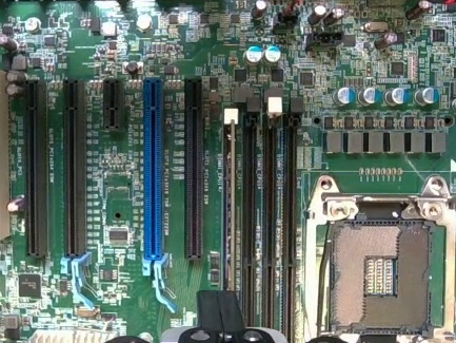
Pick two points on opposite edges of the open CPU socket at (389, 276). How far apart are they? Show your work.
True size ≈ 7.6 cm
Edge pixels: (306, 278), (454, 276)
Apparent size = √((454 - 306)² + (278 - 276)²) = 148 px
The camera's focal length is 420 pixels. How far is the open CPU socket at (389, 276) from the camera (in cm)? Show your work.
Depth = focal length · true size / apparent size = 420 · 7.6 / 148 = 21.6 cm
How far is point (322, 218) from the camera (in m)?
0.21
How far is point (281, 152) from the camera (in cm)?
21.3
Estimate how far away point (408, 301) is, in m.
0.21
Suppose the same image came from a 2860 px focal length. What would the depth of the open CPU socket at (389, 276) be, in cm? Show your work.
Depth = focal length · true size / apparent size = 2860 · 7.6 / 148 = 146.9 cm
